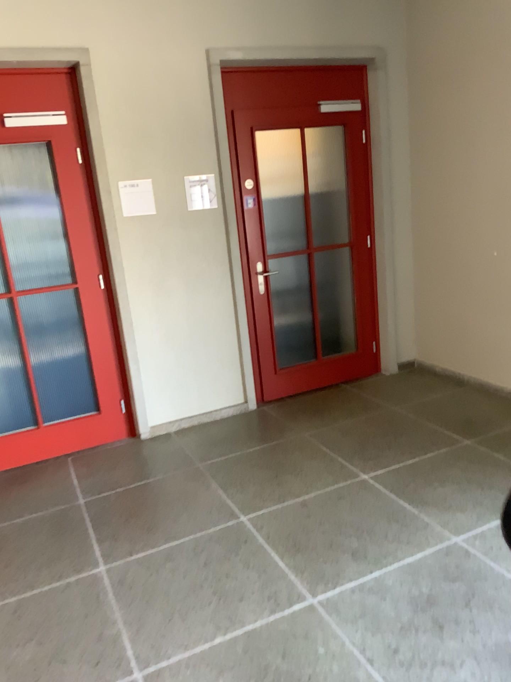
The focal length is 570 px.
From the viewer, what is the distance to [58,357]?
3.67 m

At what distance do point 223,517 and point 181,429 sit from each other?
1.21 meters

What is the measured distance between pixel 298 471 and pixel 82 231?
1.99 metres

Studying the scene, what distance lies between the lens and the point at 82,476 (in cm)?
338

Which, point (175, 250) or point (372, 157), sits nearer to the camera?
point (175, 250)

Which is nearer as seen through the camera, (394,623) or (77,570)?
(394,623)

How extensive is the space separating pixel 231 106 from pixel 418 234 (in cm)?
177

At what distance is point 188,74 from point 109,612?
3.09 metres

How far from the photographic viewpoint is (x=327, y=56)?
397 cm

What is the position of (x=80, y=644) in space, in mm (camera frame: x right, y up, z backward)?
(-638, -1137, -2068)

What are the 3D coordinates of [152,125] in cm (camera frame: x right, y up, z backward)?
(-65, 132, -358)

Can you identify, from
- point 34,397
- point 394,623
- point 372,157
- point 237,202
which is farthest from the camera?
point 372,157

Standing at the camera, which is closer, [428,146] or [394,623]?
[394,623]

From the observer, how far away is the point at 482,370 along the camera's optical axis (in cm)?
405

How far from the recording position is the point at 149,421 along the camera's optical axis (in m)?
3.90

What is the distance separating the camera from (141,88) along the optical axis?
11.5 ft

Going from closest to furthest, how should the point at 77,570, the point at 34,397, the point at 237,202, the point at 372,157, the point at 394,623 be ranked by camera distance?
1. the point at 394,623
2. the point at 77,570
3. the point at 34,397
4. the point at 237,202
5. the point at 372,157

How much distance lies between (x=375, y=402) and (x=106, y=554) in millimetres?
2234

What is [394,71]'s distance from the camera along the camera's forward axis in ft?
13.8

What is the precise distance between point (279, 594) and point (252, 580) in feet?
0.46

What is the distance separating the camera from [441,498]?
109 inches

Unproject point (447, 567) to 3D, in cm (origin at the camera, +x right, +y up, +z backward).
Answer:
(78, -94, -228)

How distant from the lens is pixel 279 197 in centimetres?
417
